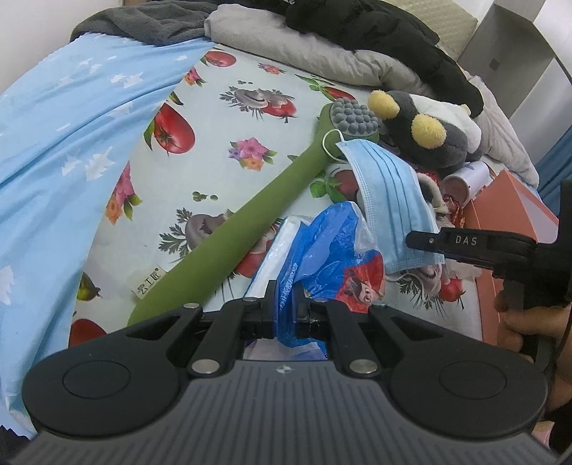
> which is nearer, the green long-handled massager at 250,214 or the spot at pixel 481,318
the green long-handled massager at 250,214
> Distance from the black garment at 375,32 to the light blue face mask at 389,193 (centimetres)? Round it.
about 51 cm
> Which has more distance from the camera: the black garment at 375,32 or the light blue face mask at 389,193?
the black garment
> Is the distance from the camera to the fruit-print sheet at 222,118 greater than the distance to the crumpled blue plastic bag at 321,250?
yes
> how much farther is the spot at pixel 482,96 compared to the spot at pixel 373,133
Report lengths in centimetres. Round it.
about 52 cm
